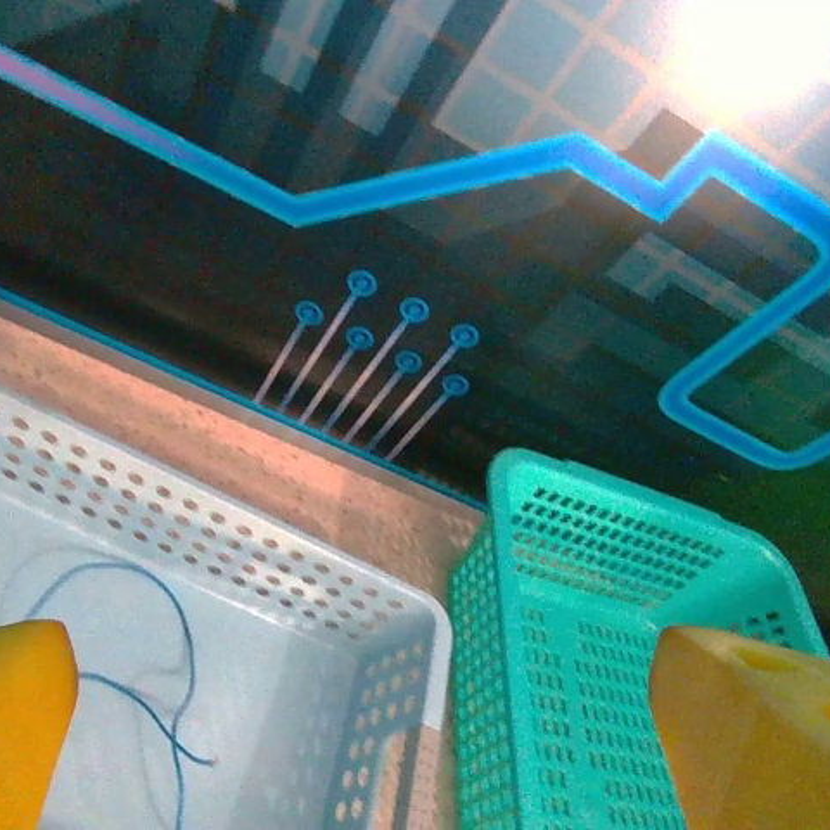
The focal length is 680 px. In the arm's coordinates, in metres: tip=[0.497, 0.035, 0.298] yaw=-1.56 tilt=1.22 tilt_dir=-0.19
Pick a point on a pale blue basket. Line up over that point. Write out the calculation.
Pale blue basket: at (161, 505)
Where the gripper would land: below the image
Offset right in the image ≈ 0.002 m
Offset up in the image ≈ 0.147 m
Image right, in the arm's axes = (cos(yaw), sin(yaw)) = (cos(-1.56), sin(-1.56)) = (0.011, -1.000)
Image up, in the arm's axes = (-sin(yaw), cos(yaw)) = (1.000, 0.011)
Move = offset right * image right + offset up * image up = 0.002 * (0.011, -1.000) + 0.147 * (1.000, 0.011) = (0.147, 0.000) m
Target = tip + move = (0.497, 0.035) + (0.147, 0.000) = (0.644, 0.035) m
Distance to move = sqrt(0.147^2 + 0.000^2) = 0.147 m
Lined up before the move (within 0.02 m)? 0.147 >= 0.02, so no
